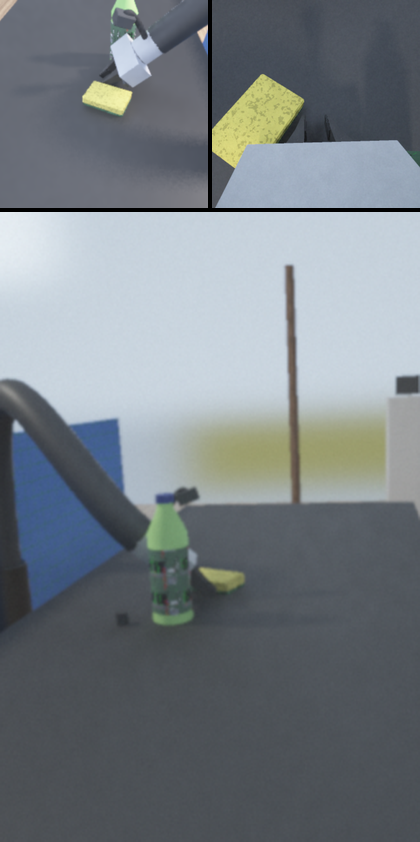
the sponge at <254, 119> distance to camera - 14 centimetres
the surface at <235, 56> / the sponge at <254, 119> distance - 11 centimetres
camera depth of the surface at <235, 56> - 18 centimetres
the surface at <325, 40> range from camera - 22 centimetres
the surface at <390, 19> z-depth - 26 centimetres
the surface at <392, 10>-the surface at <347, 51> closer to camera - The surface at <347, 51>
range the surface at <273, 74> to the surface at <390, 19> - 24 centimetres
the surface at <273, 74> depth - 18 centimetres
